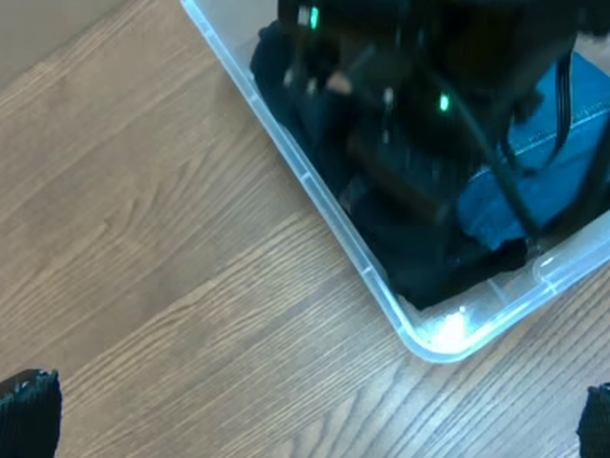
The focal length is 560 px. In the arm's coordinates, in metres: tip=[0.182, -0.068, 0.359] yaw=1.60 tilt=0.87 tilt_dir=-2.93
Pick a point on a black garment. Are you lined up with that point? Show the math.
Black garment: pixel (434, 262)
Going straight down, the gripper lands at: (422, 432)
Error right in the image ≈ 0.019 m
Error up in the image ≈ 0.111 m
Image right, in the arm's axes = (cos(yaw), sin(yaw)) = (cos(1.60), sin(1.60)) = (-0.029, 1.000)
Image up, in the arm's axes = (-sin(yaw), cos(yaw)) = (-1.000, -0.029)
Move = error right × image right + error up × image up = 0.019 × (-0.029, 1.000) + 0.111 × (-1.000, -0.029) = (-0.112, 0.016) m
Goal = tip + move = (0.182, -0.068) + (-0.112, 0.016) = (0.070, -0.052) m
Length of the move = √((-0.112)² + 0.016²) = 0.113 m
Lined up (within 0.02 m)? 0.113 ≥ 0.02, so no
